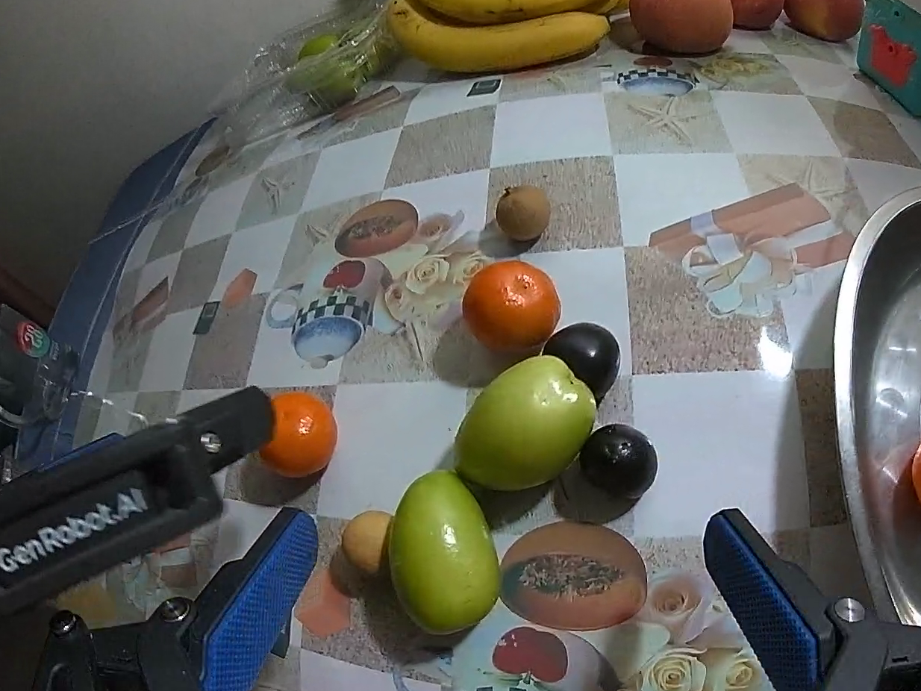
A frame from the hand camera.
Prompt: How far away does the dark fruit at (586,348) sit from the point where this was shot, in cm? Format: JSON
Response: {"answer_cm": 15.9}

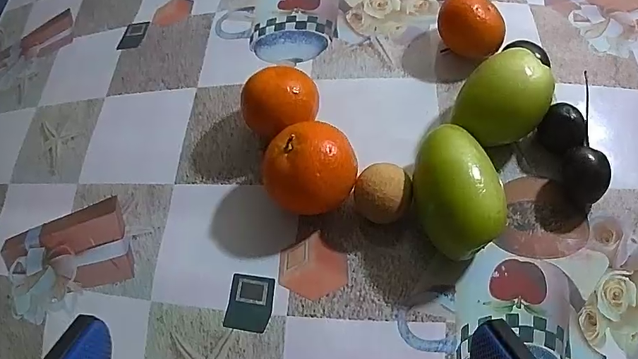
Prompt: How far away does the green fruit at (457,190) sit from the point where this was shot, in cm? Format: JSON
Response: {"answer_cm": 15.4}

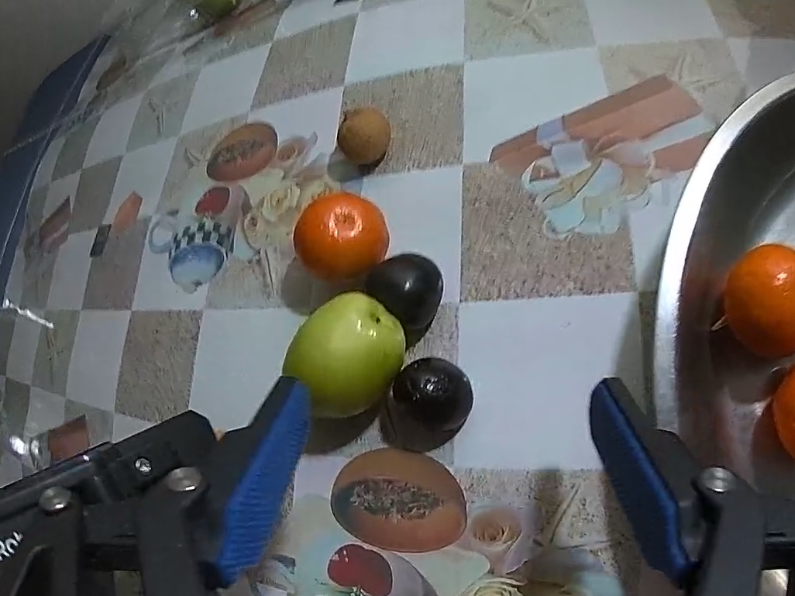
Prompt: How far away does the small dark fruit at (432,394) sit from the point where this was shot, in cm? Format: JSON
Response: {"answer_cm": 14.8}

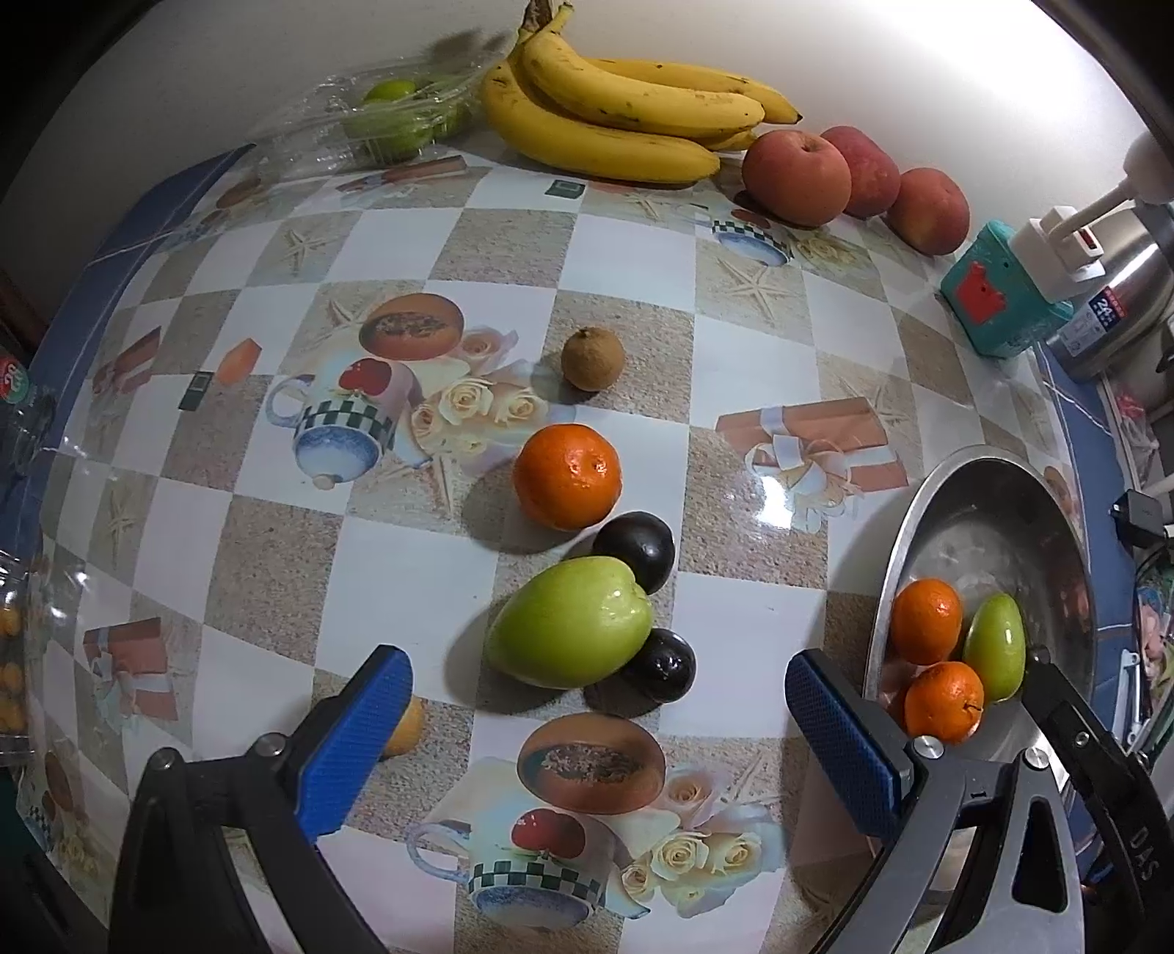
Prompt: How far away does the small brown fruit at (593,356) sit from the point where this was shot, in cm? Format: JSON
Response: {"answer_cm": 16.2}

